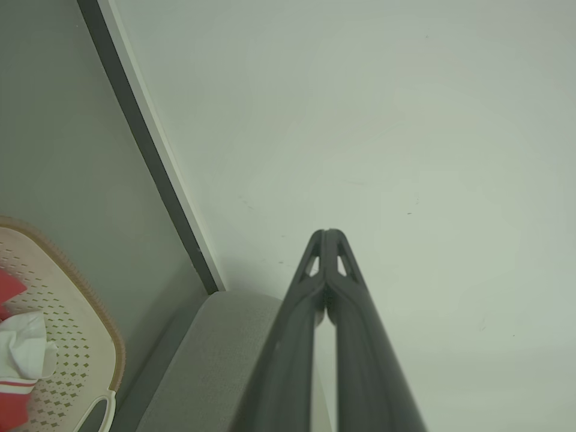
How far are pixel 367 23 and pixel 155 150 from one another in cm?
50.4

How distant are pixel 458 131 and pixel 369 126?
0.179 metres

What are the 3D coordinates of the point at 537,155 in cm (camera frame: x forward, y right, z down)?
(53.6, 51.5, -12.7)

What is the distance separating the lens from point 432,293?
0.752m

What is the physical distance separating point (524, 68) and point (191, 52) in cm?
61.4

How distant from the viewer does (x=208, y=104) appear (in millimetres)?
620

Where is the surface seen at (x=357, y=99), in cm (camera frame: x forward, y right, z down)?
(56.0, 13.8, -22.5)

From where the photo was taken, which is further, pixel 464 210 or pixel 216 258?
pixel 216 258

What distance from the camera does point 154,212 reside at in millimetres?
758

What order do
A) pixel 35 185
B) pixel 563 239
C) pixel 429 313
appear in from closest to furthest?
pixel 35 185, pixel 563 239, pixel 429 313

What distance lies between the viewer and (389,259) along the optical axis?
0.724 metres

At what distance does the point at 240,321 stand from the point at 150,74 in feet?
1.831

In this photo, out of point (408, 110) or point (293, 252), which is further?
point (293, 252)

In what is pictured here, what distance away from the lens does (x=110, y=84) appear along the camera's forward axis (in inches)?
25.88

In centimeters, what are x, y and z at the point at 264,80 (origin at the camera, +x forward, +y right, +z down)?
(57.8, -4.2, -26.0)

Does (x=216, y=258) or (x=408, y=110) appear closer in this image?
(x=408, y=110)

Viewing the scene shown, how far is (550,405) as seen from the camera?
2.575ft

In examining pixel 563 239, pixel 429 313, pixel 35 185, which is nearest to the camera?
pixel 35 185

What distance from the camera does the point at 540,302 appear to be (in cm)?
69.3

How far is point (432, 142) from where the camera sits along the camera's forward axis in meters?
0.569

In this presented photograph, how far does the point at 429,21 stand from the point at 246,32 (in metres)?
0.322

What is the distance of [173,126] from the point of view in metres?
0.657

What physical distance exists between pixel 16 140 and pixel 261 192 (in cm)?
42.1
